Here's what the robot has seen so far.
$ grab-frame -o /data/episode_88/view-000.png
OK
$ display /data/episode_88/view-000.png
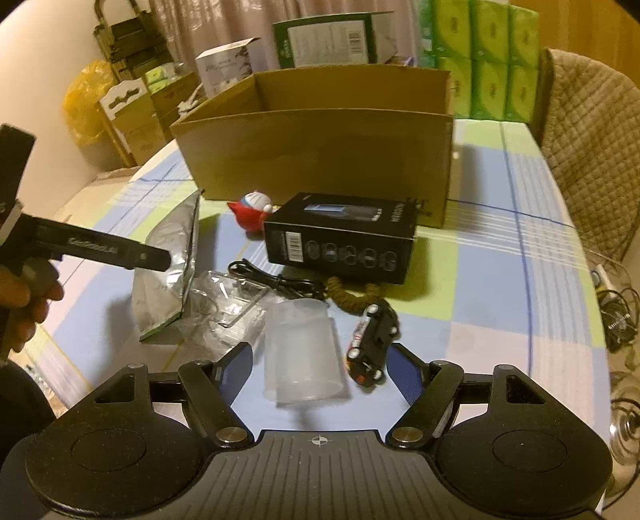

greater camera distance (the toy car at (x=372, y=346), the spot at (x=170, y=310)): The spot at (x=170, y=310).
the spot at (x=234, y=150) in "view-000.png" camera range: 314 millimetres.
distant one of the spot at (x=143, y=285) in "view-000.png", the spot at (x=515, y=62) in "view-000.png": The spot at (x=515, y=62) in "view-000.png".
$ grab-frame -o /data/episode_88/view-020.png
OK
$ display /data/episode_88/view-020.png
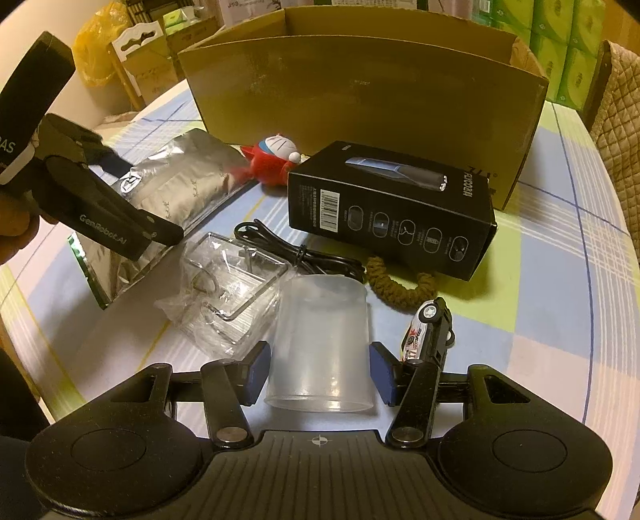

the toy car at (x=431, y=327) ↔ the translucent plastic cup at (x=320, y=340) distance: 62 millimetres.
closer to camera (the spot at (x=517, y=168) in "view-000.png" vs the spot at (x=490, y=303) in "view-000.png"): The spot at (x=490, y=303) in "view-000.png".
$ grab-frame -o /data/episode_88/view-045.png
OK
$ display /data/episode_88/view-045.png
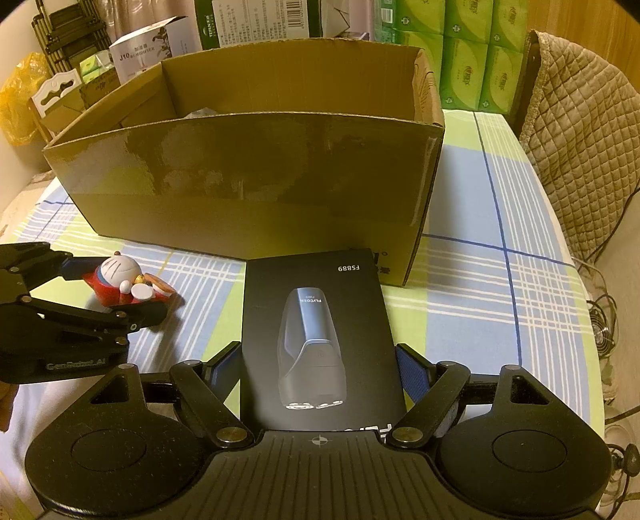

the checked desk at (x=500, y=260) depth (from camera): 226 millimetres.
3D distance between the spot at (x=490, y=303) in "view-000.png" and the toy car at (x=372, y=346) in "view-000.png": 119 millimetres.
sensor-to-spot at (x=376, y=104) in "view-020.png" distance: 198 millimetres.
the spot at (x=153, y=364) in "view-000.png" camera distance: 241 millimetres.
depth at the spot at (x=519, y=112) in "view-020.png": 146 millimetres.
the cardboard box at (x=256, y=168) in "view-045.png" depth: 152 millimetres.
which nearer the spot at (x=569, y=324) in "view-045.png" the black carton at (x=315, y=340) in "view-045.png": The black carton at (x=315, y=340) in "view-045.png".
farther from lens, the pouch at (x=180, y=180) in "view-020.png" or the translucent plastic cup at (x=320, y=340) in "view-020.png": The pouch.
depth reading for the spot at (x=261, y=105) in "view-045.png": 323 millimetres.
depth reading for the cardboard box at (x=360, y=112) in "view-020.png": 211 millimetres.
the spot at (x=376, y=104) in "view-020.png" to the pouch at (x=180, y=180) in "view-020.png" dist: 166 millimetres.
